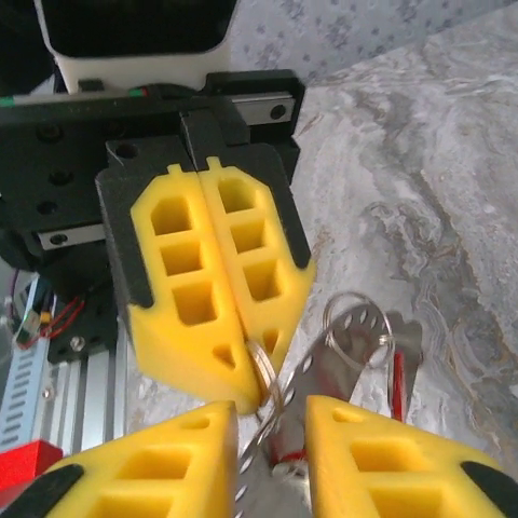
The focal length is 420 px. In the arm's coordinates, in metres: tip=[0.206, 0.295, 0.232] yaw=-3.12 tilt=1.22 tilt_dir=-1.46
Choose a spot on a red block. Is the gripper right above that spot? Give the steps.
Red block: at (0, 477)
Spot straight below the gripper: below the picture
Error right in the picture ≈ -0.253 m
Error up in the picture ≈ 0.060 m
Picture right, in the arm's axes = (cos(yaw), sin(yaw)) = (cos(-3.12), sin(-3.12)) = (-1.000, -0.022)
Picture up, in the arm's axes = (-sin(yaw), cos(yaw)) = (0.022, -1.000)
Move = error right · picture right + error up · picture up = -0.253 · (-1.000, -0.022) + 0.060 · (0.022, -1.000) = (0.254, -0.054) m
Goal = tip + move = (0.206, 0.295) + (0.254, -0.054) = (0.460, 0.241) m
Distance to move = √(0.254² + (-0.054)²) = 0.260 m
Lined up (within 0.02 m)? 0.260 ≥ 0.02, so no
